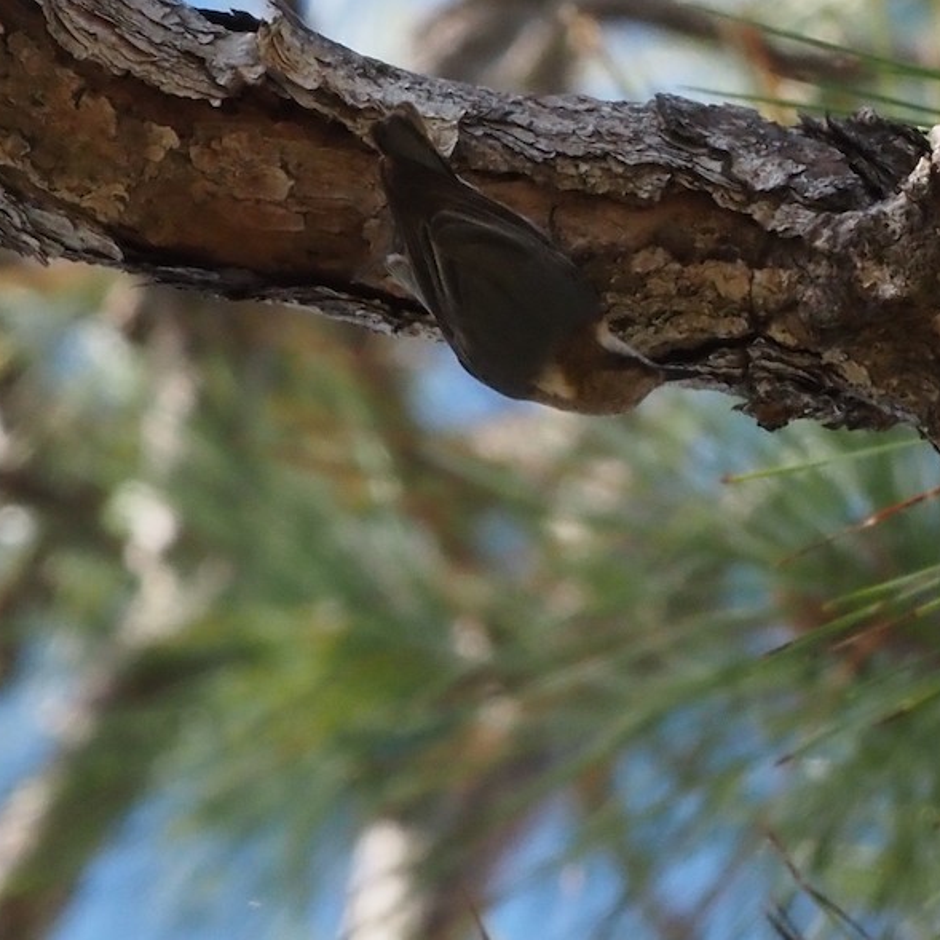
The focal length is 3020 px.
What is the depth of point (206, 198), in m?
0.78
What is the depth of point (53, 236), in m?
0.78
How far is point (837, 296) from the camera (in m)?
0.77
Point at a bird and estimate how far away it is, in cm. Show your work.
Pixel: (501, 286)
Edges: (371, 128), (620, 412)
Apparent size = √((620 − 371)² + (412 − 128)²) = 378 px
Real size ≈ 9.4 cm
Depth = focal length × real size ÷ apparent size = 3020 × 9.4 ÷ 378 = 75.1 cm
